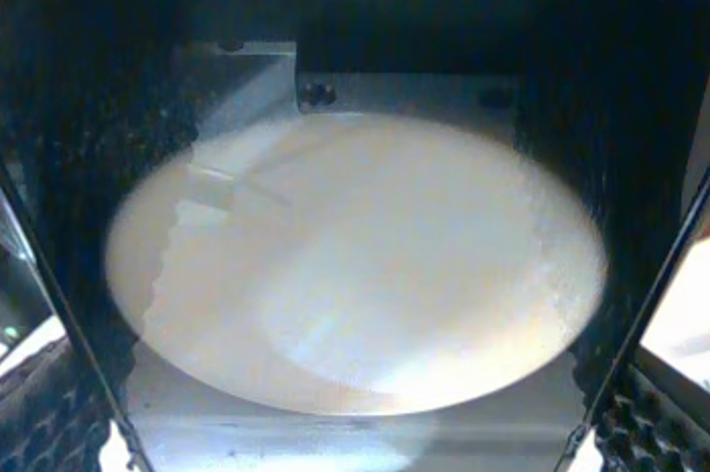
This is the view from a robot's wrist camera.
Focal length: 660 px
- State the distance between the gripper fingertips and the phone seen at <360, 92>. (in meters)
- 0.051 meters
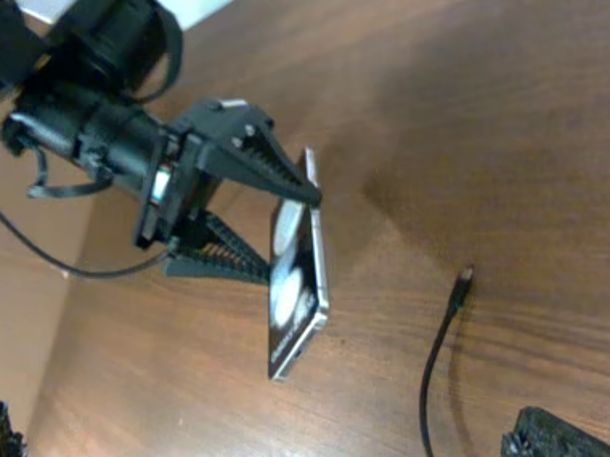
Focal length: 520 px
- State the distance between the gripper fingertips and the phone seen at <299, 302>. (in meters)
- 0.204 meters
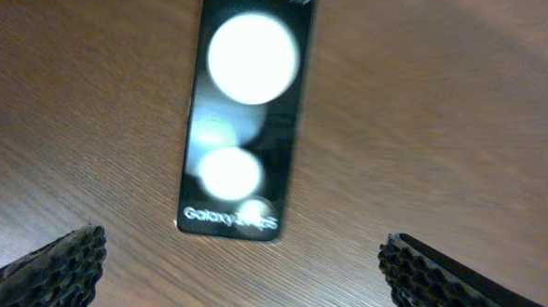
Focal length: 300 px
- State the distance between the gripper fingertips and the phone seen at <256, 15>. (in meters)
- 0.158 meters
